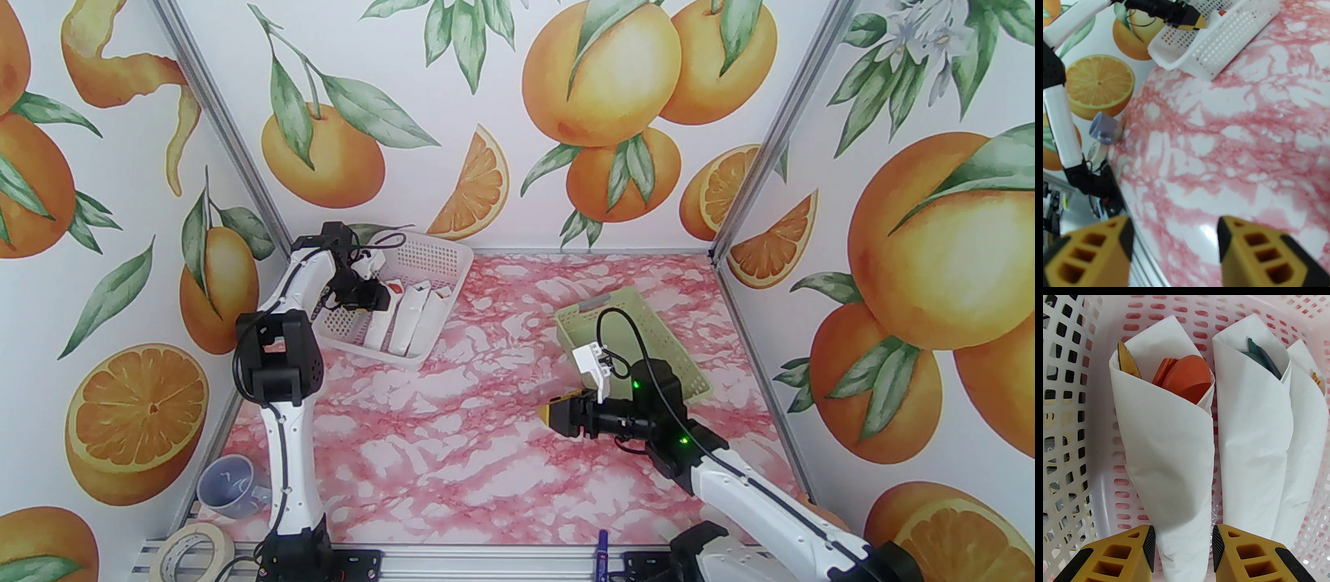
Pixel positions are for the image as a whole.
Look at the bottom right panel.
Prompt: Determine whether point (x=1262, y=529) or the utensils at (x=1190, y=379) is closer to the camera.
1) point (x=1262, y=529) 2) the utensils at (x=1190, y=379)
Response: 2) the utensils at (x=1190, y=379)

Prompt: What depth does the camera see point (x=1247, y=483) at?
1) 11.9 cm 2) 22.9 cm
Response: 1) 11.9 cm

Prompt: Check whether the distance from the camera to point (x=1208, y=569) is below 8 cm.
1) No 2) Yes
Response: 1) No

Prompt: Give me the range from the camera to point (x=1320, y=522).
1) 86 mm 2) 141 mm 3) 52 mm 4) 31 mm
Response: 2) 141 mm

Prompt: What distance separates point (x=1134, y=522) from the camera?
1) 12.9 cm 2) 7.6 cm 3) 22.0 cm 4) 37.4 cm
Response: 1) 12.9 cm

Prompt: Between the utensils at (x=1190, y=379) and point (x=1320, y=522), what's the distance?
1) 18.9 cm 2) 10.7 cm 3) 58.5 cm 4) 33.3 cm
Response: 1) 18.9 cm

